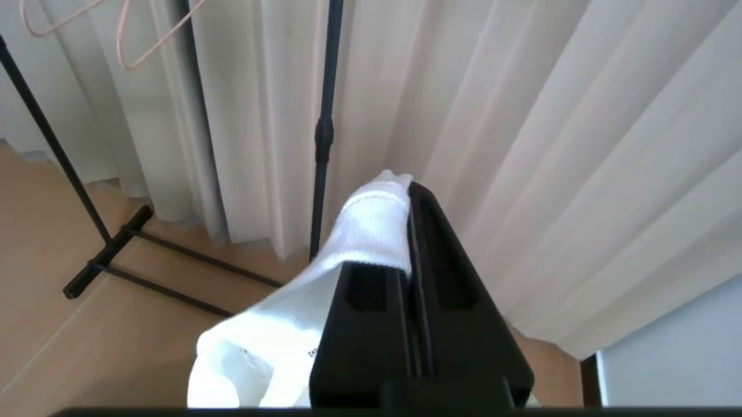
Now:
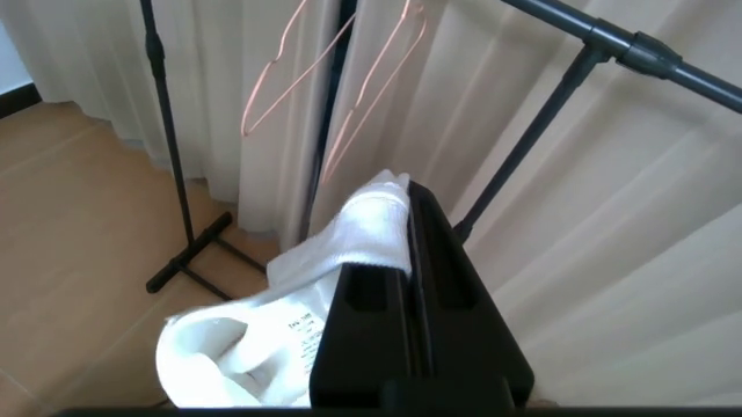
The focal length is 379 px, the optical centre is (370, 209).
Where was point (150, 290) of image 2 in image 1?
[69, 295]
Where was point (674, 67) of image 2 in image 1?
out of view
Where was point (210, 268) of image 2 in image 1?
[136, 262]
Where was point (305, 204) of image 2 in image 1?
[212, 171]
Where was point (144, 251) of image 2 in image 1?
[60, 260]
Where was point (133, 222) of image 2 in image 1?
[45, 234]
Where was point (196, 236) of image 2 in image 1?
[113, 234]
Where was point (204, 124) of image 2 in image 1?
[94, 112]
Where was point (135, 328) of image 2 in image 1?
[57, 335]
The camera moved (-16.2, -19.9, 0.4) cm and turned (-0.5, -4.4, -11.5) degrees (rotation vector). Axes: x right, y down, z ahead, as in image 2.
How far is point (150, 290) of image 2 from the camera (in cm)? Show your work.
Same point in image 1: (69, 295)
Lens distortion: small
With the camera's turn undone = (69, 295) rotated by (0.5, 4.4, 11.5) degrees = (104, 231)
Disparity in y = 231 - 290 = -59 px
Pixels from centre = 231 - 209 = 22 px
Depth = (focal length * move down - pixels from centre * move ahead) / disparity = (379 * (-19.9) - 22 * 0.4) / (-59) = (-7542.1 - 8.8) / (-59) = -7550.9 / (-59) = 128.0 cm
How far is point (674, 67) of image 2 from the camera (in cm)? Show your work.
Same point in image 1: out of view, so can't triangulate
Depth ≈ 35.9 cm
